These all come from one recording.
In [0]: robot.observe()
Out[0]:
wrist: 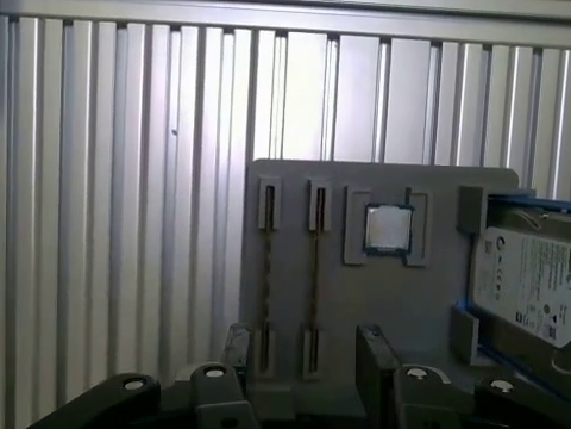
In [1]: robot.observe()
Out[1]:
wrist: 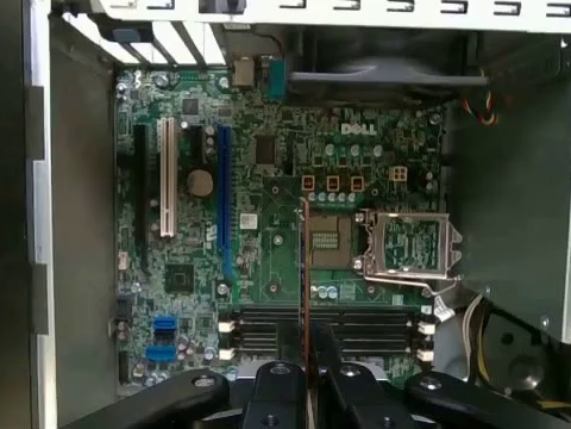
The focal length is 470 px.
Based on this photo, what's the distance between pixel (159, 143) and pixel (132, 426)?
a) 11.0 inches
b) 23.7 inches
a)
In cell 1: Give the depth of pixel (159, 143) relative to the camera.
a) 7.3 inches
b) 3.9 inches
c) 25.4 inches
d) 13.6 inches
d)
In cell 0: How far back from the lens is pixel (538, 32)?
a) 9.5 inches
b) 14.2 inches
b)
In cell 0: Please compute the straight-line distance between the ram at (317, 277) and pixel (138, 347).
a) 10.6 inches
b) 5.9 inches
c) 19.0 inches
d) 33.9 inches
b)
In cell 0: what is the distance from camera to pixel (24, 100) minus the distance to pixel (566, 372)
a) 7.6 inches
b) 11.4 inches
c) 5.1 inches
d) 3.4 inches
d)
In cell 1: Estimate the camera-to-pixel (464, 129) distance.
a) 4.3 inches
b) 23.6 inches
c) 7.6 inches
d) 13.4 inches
d)
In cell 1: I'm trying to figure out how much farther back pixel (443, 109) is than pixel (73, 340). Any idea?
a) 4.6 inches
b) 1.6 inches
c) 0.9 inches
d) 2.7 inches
d)
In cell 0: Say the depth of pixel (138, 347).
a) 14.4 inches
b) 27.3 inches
a)
